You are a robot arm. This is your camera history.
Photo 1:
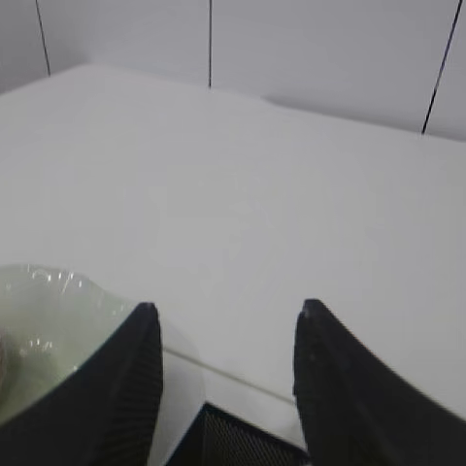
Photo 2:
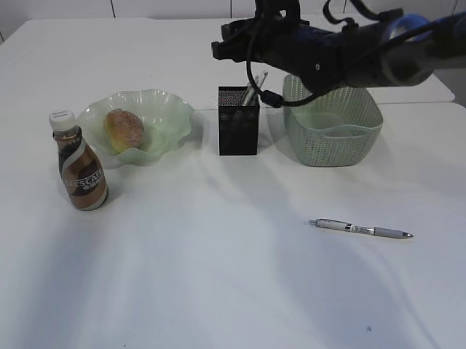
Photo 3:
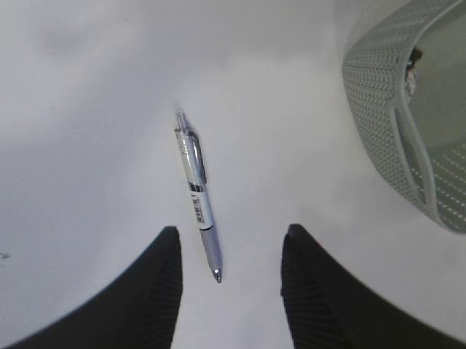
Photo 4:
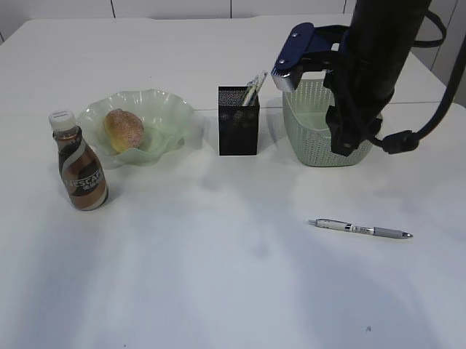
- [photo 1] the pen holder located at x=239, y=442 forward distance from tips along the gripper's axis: 70mm
